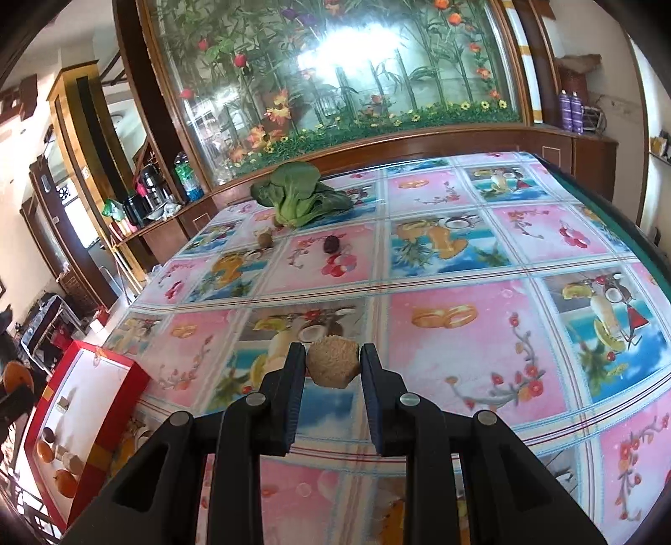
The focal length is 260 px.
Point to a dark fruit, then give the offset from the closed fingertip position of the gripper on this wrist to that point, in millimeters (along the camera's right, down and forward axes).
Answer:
(331, 245), offset (-2, -82, 175)

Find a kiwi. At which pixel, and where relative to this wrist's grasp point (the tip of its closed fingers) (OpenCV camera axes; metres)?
(265, 239), offset (-0.102, -0.103, 0.248)

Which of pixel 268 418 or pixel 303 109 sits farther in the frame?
pixel 303 109

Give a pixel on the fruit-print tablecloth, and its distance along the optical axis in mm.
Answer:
(461, 343), 164 mm

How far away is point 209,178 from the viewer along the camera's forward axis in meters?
1.30

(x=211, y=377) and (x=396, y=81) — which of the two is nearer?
(x=211, y=377)

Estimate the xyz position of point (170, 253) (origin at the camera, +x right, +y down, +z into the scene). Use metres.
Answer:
(-1.053, -0.199, 1.443)

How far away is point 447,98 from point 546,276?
1.21 meters

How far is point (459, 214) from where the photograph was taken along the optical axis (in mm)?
300

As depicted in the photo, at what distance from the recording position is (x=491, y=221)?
267 mm

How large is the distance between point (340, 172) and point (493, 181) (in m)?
0.93

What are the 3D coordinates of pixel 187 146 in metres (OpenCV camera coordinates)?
(-0.826, -0.782, 1.149)

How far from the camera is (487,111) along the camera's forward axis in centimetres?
87.5

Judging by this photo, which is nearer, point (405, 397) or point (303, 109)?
point (405, 397)

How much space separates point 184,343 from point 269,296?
11.8 centimetres

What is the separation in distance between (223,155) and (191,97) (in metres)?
0.44

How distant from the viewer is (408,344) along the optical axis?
0.18 metres

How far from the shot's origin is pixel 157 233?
52.75 inches

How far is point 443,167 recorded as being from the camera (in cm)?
41.3

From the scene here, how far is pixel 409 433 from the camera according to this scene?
0.06 metres
